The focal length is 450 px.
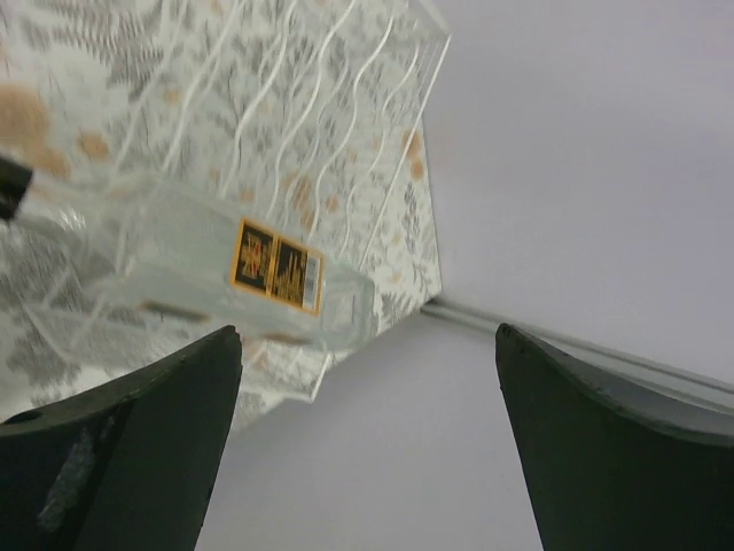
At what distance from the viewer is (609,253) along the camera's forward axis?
1.744 feet

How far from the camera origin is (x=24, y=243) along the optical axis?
352 millimetres

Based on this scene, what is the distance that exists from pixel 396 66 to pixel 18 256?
0.470 metres

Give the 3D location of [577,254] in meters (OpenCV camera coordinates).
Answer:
(0.258, -0.033, 0.561)

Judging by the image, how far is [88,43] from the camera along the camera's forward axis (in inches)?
13.93

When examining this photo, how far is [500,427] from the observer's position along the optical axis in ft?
1.751

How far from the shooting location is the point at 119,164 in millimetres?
387

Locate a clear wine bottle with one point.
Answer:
[275,266]

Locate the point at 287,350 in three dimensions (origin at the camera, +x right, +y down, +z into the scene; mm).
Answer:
(-105, 87, 559)

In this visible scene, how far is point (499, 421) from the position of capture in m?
0.543

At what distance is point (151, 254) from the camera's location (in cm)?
23.2

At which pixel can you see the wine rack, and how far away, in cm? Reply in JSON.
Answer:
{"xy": [287, 115], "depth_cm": 49.0}

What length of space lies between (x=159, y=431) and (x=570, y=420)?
0.086 m

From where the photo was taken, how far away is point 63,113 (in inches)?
13.85

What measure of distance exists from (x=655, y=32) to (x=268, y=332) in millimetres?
442

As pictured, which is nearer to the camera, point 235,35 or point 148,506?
point 148,506

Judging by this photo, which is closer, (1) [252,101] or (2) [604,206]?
(1) [252,101]

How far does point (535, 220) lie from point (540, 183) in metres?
0.051

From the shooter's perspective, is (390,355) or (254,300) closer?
(254,300)
